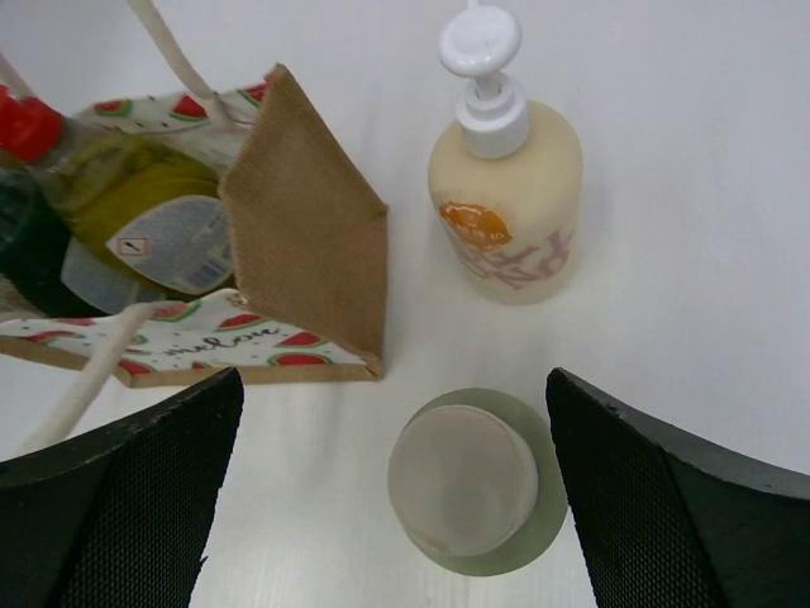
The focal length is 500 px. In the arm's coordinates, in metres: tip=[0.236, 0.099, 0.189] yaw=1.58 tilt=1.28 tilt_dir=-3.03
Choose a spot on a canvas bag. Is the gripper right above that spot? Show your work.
Canvas bag: pixel (308, 309)
Going straight down, the gripper lands at: (430, 405)
Error right in the picture: about -0.073 m
Error up in the picture: about 0.061 m
Picture right, in the arm's axes = (cos(yaw), sin(yaw)) = (cos(1.58), sin(1.58)) = (-0.009, 1.000)
Picture up, in the arm's axes = (-sin(yaw), cos(yaw)) = (-1.000, -0.009)
Move = error right * picture right + error up * picture up = -0.073 * (-0.009, 1.000) + 0.061 * (-1.000, -0.009) = (-0.060, -0.074) m
New position = tip + move = (0.236, 0.099) + (-0.060, -0.074) = (0.176, 0.025) m
Distance to move = sqrt((-0.060)^2 + (-0.074)^2) = 0.095 m
Lined up (within 0.02 m)? 0.095 >= 0.02, so no
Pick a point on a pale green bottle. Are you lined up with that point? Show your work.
Pale green bottle: pixel (476, 490)
Going straight down, the gripper lands at: (430, 405)
Error right in the picture: about 0.020 m
Error up in the picture: about -0.032 m
Picture right, in the arm's axes = (cos(yaw), sin(yaw)) = (cos(1.58), sin(1.58)) = (-0.009, 1.000)
Picture up, in the arm's axes = (-sin(yaw), cos(yaw)) = (-1.000, -0.009)
Move = error right * picture right + error up * picture up = 0.020 * (-0.009, 1.000) + (-0.032) * (-1.000, -0.009) = (0.032, 0.020) m
New position = tip + move = (0.236, 0.099) + (0.032, 0.020) = (0.268, 0.119) m
Distance to move = sqrt(0.032^2 + 0.020^2) = 0.038 m
Lined up (within 0.02 m)? 0.038 >= 0.02, so no
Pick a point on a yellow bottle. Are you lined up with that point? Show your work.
Yellow bottle: pixel (136, 199)
Going straight down, the gripper lands at: (430, 405)
Error right in the picture: about -0.166 m
Error up in the picture: about 0.123 m
Picture right, in the arm's axes = (cos(yaw), sin(yaw)) = (cos(1.58), sin(1.58)) = (-0.009, 1.000)
Picture up, in the arm's axes = (-sin(yaw), cos(yaw)) = (-1.000, -0.009)
Move = error right * picture right + error up * picture up = -0.166 * (-0.009, 1.000) + 0.123 * (-1.000, -0.009) = (-0.122, -0.167) m
New position = tip + move = (0.236, 0.099) + (-0.122, -0.167) = (0.114, -0.068) m
Distance to move = sqrt((-0.122)^2 + (-0.167)^2) = 0.207 m
Lined up (within 0.02 m)? 0.207 >= 0.02, so no
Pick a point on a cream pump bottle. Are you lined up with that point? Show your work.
Cream pump bottle: pixel (504, 171)
Going straight down, the gripper lands at: (430, 405)
Error right in the picture: about 0.036 m
Error up in the picture: about 0.102 m
Picture right, in the arm's axes = (cos(yaw), sin(yaw)) = (cos(1.58), sin(1.58)) = (-0.009, 1.000)
Picture up, in the arm's axes = (-sin(yaw), cos(yaw)) = (-1.000, -0.009)
Move = error right * picture right + error up * picture up = 0.036 * (-0.009, 1.000) + 0.102 * (-1.000, -0.009) = (-0.102, 0.035) m
New position = tip + move = (0.236, 0.099) + (-0.102, 0.035) = (0.134, 0.134) m
Distance to move = sqrt((-0.102)^2 + 0.035^2) = 0.108 m
Lined up (within 0.02 m)? 0.108 >= 0.02, so no
